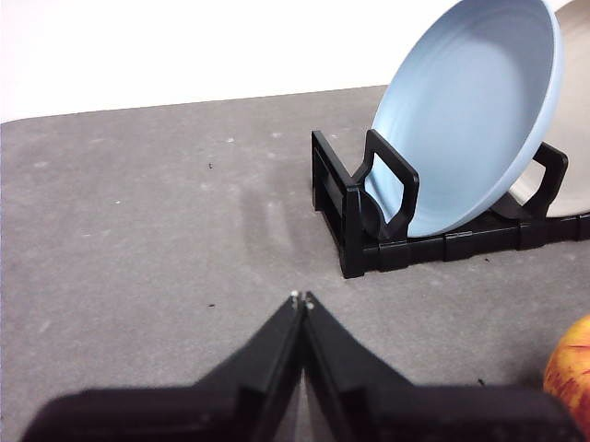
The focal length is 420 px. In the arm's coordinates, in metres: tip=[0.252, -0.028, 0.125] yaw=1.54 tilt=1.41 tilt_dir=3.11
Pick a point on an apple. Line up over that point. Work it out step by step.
Apple: at (566, 381)
Spot straight below the gripper: below the image
Offset right in the image ≈ 0.108 m
Offset up in the image ≈ 0.015 m
Image right, in the arm's axes = (cos(yaw), sin(yaw)) = (cos(1.54), sin(1.54)) = (0.031, 1.000)
Image up, in the arm's axes = (-sin(yaw), cos(yaw)) = (-1.000, 0.031)
Move = offset right · image right + offset up · image up = 0.108 · (0.031, 1.000) + 0.015 · (-1.000, 0.031) = (-0.012, 0.108) m
Target = tip + move = (0.252, -0.028) + (-0.012, 0.108) = (0.240, 0.080) m
Distance to move = √((-0.012)² + 0.108²) = 0.109 m
Lined up before moving (within 0.02 m)? 0.109 ≥ 0.02, so no
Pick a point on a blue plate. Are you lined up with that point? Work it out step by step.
Blue plate: at (466, 110)
Spot straight below the gripper: below the image
Offset right in the image ≈ 0.134 m
Offset up in the image ≈ 0.238 m
Image right, in the arm's axes = (cos(yaw), sin(yaw)) = (cos(1.54), sin(1.54)) = (0.031, 1.000)
Image up, in the arm's axes = (-sin(yaw), cos(yaw)) = (-1.000, 0.031)
Move = offset right · image right + offset up · image up = 0.134 · (0.031, 1.000) + 0.238 · (-1.000, 0.031) = (-0.234, 0.141) m
Target = tip + move = (0.252, -0.028) + (-0.234, 0.141) = (0.018, 0.113) m
Distance to move = √((-0.234)² + 0.141²) = 0.273 m
Lined up (within 0.02 m)? 0.273 ≥ 0.02, so no
